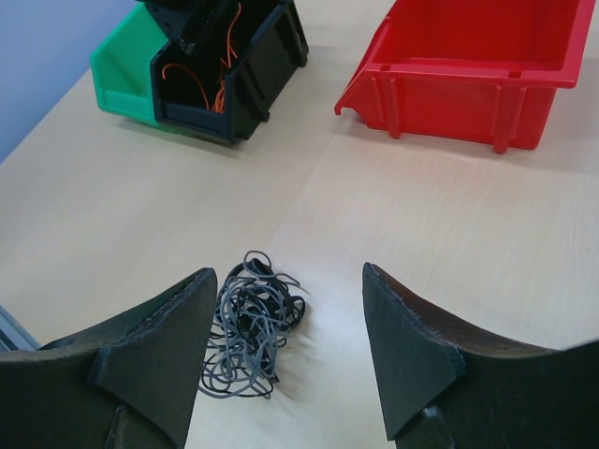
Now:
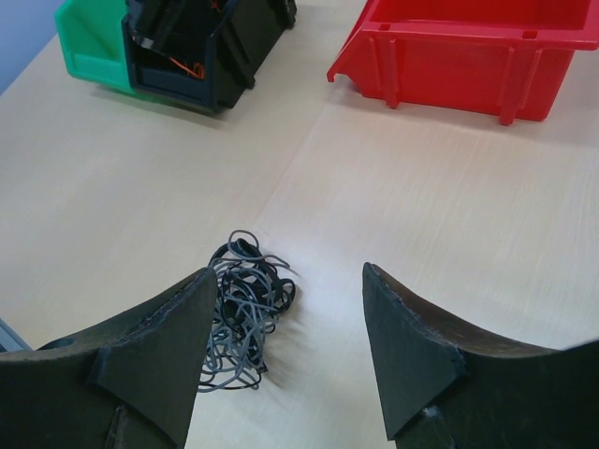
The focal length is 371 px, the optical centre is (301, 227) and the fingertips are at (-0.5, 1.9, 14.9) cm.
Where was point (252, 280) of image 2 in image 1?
[265, 296]
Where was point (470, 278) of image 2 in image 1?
[469, 293]
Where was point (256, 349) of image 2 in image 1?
[269, 361]
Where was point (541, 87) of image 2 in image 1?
[529, 119]
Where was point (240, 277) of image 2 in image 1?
[254, 294]
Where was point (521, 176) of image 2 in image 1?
[515, 200]
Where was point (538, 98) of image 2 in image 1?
[528, 129]
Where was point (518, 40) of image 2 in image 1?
[504, 79]
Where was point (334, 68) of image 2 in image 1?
[341, 103]
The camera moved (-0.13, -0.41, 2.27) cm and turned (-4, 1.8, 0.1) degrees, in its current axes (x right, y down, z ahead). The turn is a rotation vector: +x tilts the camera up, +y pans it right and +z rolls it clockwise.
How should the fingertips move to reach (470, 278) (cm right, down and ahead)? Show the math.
Same point in image 1: (469, 293)
Lens distortion: small
Corrected for the turn = (469, 293) rotated by (4, -1.8, -0.1) degrees = (454, 266)
Parallax in x = 454 - 470 = -16 px
Pixels from centre = 454 - 301 = 153 px
Depth = (focal length * move right - pixels from centre * move ahead) / parallax = (371 * (-0.13) - 153 * 2.27) / (-16) = (-48.23 - 347.31) / (-16) = -395.54 / (-16) = 24.7 cm
Right of the camera = (x - centre x) * depth / focal length = (470 - 301) * 24.7 / 371 = 11.3 cm
Down from the camera = (y - centre y) * depth / focal length = (278 - 227) * 24.7 / 371 = 3.4 cm
Offset = (right, down, depth) - fingertips = (11.3, 3.4, 24.7) - (-0.5, 1.9, 14.9) = (11.8, 1.5, 9.8) cm
Between the fingers? no
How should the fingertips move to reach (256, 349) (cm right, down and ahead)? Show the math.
Same point in image 1: (269, 361)
Lens distortion: small
Corrected for the turn = (269, 361) rotated by (4, -1.8, -0.1) degrees = (258, 333)
Parallax in y = 333 - 349 = -16 px
Pixels from centre = 333 - 227 = 106 px
Depth = (focal length * move down - pixels from centre * move ahead) / parallax = (371 * (-0.41) - 106 * 2.27) / (-16) = (-152.11 - 240.62) / (-16) = -392.73 / (-16) = 24.5 cm
Right of the camera = (x - centre x) * depth / focal length = (256 - 301) * 24.5 / 371 = -3.0 cm
Down from the camera = (y - centre y) * depth / focal length = (349 - 227) * 24.5 / 371 = 8.1 cm
Offset = (right, down, depth) - fingertips = (-3.0, 8.1, 24.5) - (-0.5, 1.9, 14.9) = (-2.5, 6.2, 9.6) cm
Between the fingers? no
